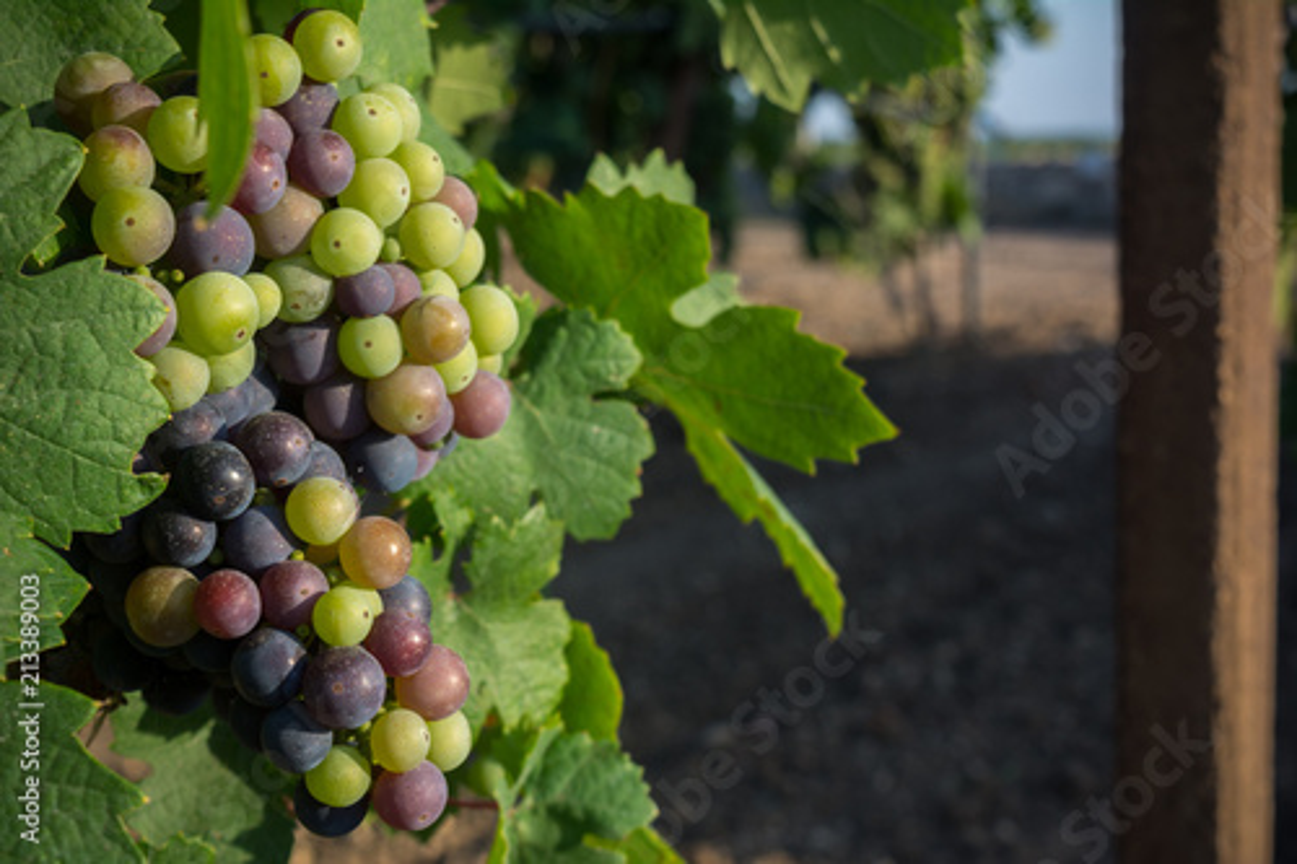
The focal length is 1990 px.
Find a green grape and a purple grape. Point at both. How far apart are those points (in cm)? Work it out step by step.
Green grape: at (216, 312), depth ≈ 35.8 cm
Purple grape: at (211, 242), depth ≈ 36.1 cm
Offset across the image ≈ 1.3 cm
Depth offset = 36.1 - 35.8 = 0.3 cm
Straight-line distance = √(offset across the image² + depth offset²) = √(1.3² + 0.3²) = 1.3 cm
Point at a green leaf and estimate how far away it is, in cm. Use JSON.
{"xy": [559, 434], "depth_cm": 46.3}
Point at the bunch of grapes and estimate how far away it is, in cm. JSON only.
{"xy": [297, 416], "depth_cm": 39.2}
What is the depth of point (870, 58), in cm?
54.5
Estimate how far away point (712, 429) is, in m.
0.500
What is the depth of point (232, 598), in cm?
36.2
